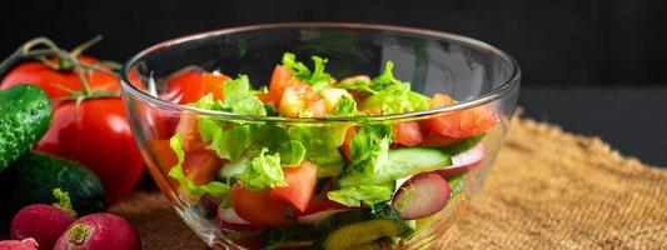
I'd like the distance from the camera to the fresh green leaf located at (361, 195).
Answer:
0.675 m
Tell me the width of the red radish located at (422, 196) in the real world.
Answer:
0.025 m
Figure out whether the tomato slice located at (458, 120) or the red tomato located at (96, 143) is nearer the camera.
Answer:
the tomato slice
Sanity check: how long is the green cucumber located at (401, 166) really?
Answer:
0.051 m
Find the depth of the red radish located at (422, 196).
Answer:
0.694 m
